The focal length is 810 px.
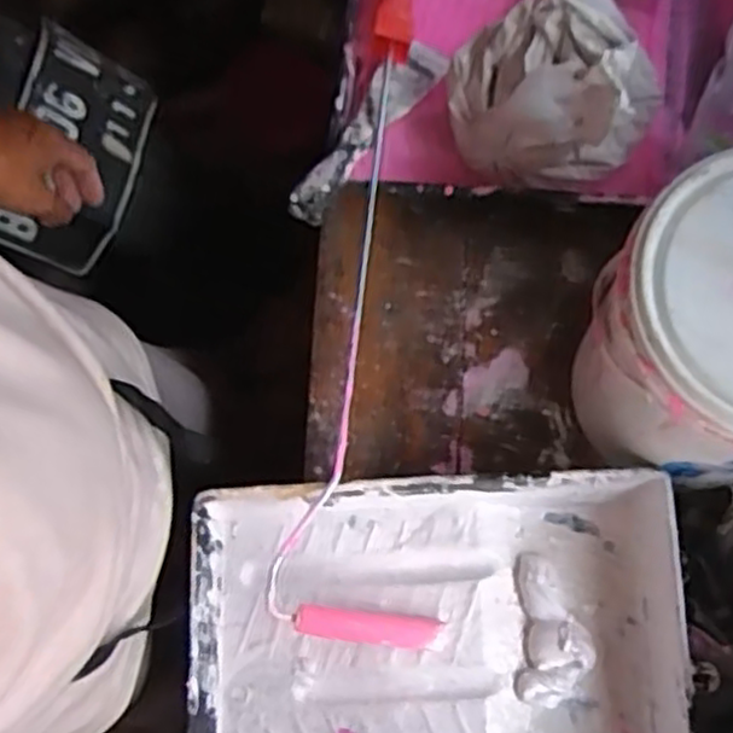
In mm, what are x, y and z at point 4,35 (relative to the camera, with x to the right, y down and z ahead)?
(-327, -299, 877)

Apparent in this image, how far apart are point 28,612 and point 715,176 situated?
42.4 centimetres

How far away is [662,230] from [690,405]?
10.3 centimetres

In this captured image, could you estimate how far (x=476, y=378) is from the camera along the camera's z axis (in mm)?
655

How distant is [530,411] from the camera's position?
0.641 meters

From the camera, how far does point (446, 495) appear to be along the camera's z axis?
23.90 inches

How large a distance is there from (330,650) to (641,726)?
0.237 m

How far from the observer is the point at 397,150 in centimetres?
67.9

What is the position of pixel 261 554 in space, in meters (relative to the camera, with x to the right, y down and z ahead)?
(-0.075, 0.147, 0.622)

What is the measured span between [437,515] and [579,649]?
14.4 centimetres

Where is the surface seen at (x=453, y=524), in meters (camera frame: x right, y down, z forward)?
(0.069, 0.122, 0.598)

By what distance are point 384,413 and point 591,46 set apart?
0.306m

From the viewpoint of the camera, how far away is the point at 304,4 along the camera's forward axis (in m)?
1.523

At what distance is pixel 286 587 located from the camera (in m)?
0.603

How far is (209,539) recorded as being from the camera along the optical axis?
1.998 feet

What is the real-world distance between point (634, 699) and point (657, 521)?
13.5cm

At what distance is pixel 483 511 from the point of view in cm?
60.2

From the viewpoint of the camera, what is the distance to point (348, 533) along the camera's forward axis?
613 millimetres
